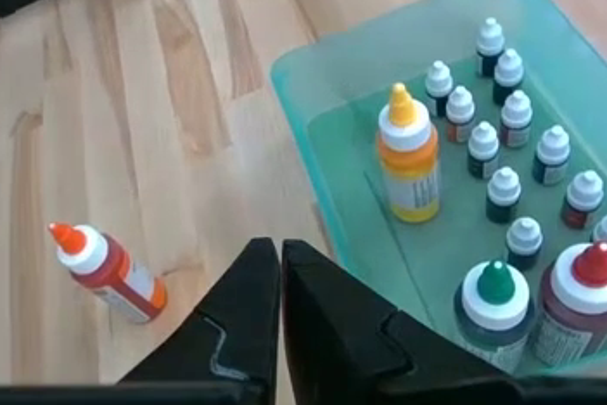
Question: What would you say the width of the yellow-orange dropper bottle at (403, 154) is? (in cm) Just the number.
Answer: 3.3

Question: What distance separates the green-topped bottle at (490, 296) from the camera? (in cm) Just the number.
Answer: 24.2

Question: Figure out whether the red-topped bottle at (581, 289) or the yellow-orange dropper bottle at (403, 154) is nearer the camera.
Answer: red-topped bottle

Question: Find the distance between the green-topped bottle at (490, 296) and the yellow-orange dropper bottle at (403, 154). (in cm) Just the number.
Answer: 9.9

